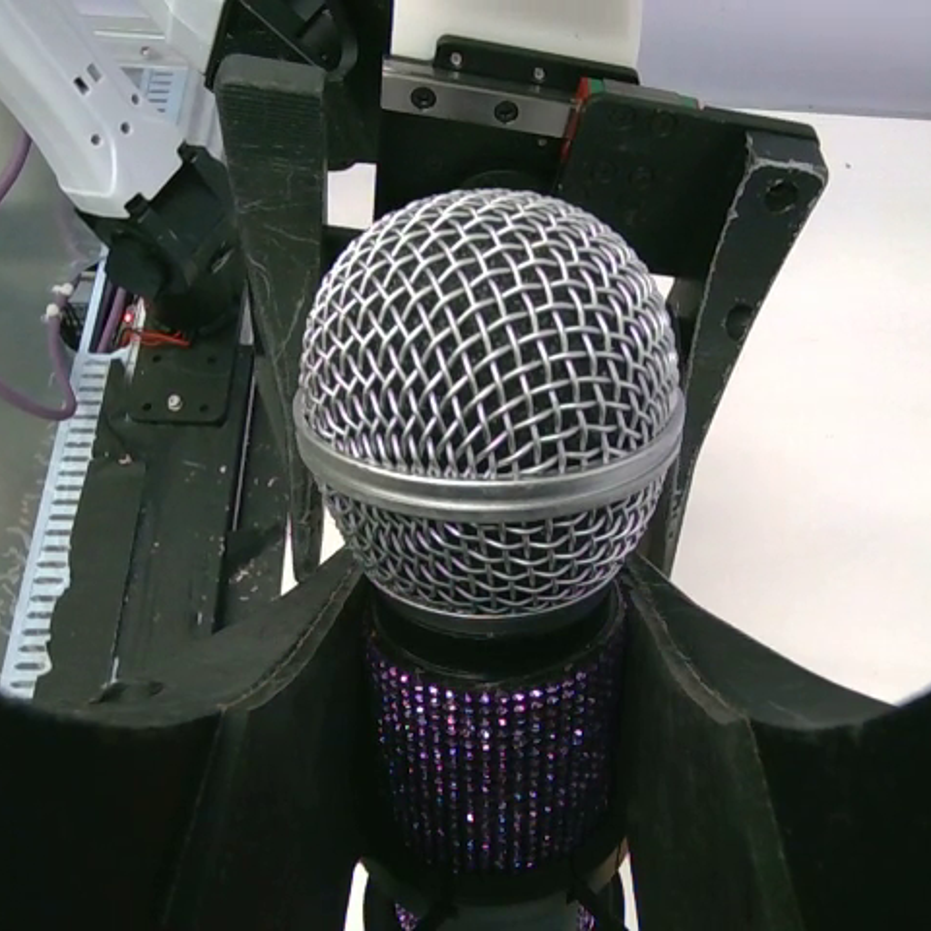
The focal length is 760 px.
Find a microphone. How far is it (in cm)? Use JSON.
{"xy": [491, 402], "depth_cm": 8.2}
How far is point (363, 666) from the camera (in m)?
0.09
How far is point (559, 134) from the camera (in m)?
0.18
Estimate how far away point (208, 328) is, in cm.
56.4
